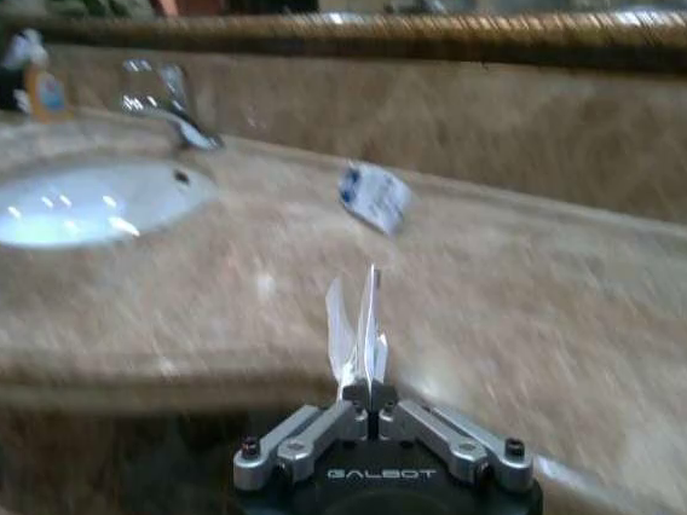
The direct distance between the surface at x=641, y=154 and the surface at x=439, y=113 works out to 24.3 cm.
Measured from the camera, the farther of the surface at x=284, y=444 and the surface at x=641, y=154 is the surface at x=641, y=154.
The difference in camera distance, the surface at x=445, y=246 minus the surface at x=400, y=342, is 12.1 cm.
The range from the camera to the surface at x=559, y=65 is 46.8 cm.
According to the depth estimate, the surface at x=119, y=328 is 33.9 cm from the camera.
